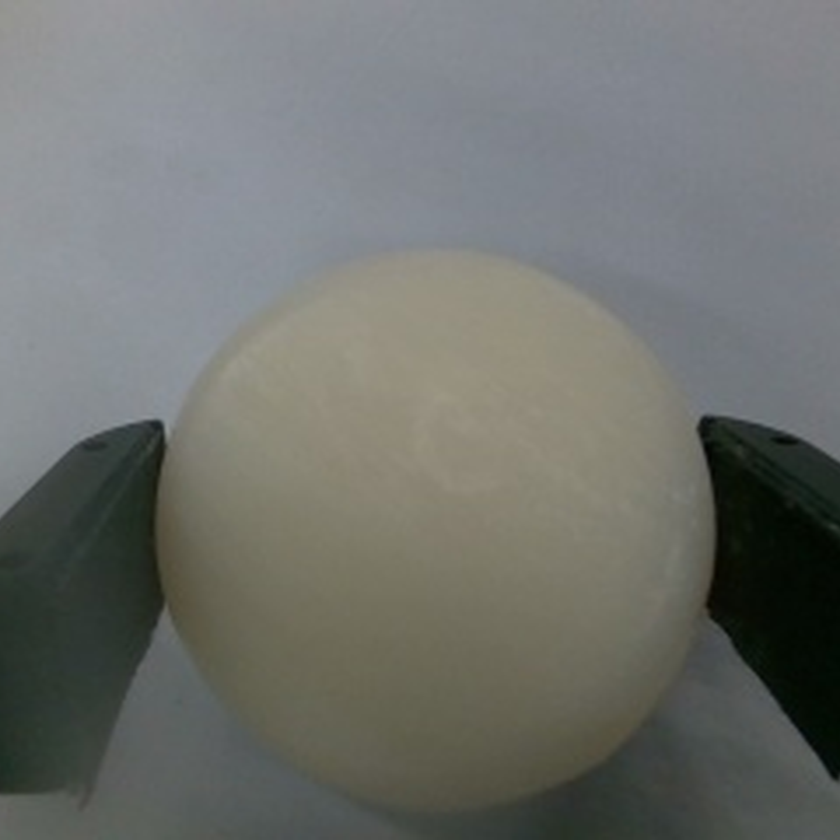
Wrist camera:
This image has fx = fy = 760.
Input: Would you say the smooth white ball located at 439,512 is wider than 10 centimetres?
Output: No.
